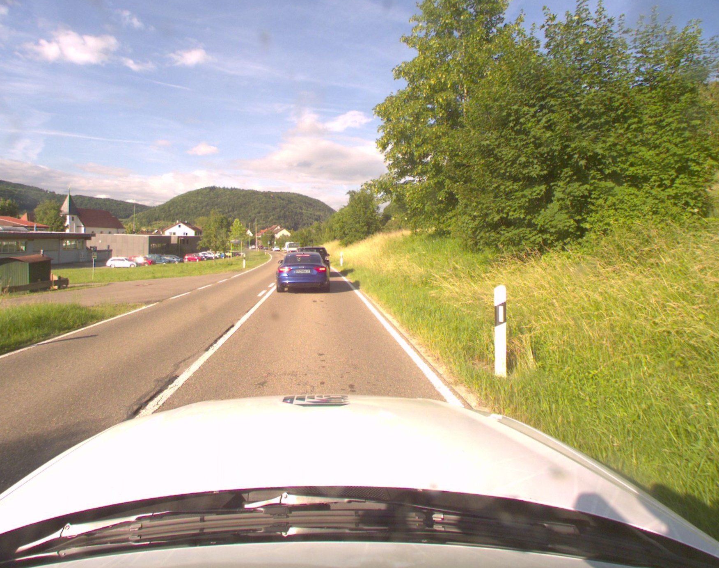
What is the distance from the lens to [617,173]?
11.7 meters

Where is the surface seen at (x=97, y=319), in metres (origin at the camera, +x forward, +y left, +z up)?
(8.03, 5.65, -0.77)

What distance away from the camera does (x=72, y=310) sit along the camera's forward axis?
7919 mm

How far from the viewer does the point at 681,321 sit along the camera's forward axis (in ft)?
15.6

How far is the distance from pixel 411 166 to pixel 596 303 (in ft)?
54.2

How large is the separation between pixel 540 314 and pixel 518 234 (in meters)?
6.31

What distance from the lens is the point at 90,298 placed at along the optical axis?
1318 cm

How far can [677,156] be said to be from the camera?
10.2 metres

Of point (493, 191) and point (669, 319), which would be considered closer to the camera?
point (669, 319)

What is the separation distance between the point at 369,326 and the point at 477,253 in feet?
31.1

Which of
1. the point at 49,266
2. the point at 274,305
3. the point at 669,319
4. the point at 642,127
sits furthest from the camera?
the point at 49,266

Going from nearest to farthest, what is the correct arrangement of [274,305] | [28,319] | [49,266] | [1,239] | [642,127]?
[28,319] → [274,305] → [642,127] → [49,266] → [1,239]

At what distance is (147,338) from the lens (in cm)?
637

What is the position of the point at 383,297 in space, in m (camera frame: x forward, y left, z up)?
(11.19, -0.58, -0.34)

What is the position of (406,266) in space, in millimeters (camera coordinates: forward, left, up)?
(18146, -1960, 826)

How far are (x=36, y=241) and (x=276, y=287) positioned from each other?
56.9 m

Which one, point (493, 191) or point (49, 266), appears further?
point (49, 266)

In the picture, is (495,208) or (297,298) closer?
(297,298)

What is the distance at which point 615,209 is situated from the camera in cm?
1146

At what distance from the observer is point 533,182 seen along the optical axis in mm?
13681

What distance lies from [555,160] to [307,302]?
785 centimetres

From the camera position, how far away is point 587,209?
11.7 metres

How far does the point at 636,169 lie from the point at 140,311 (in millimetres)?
12912
